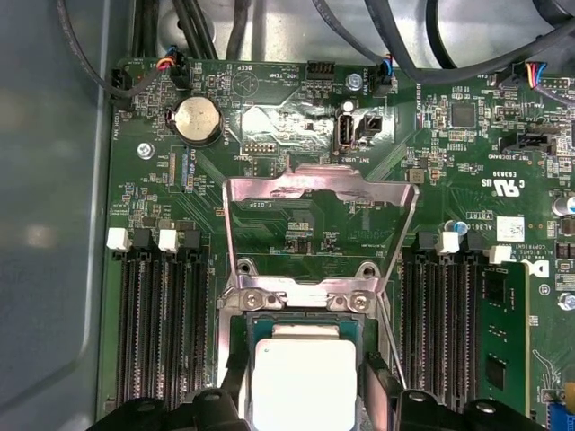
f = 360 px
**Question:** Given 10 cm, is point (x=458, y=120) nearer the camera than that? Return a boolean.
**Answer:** False

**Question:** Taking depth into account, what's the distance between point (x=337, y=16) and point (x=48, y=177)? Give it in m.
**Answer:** ~0.153 m

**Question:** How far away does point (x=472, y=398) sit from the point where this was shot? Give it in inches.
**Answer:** ~6.1 in

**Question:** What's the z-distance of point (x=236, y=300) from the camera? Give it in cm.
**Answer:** ~15.5 cm

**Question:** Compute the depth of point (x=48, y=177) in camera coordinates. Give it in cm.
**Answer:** ~12.4 cm

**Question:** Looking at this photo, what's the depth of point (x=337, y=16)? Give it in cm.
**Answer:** ~18.2 cm

